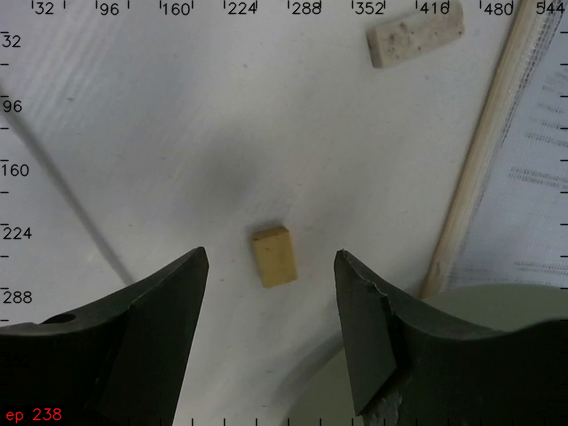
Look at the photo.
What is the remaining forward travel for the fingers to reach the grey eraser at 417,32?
116 mm.
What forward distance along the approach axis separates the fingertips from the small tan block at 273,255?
31 mm.
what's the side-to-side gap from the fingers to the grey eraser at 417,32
Right: 78 mm.
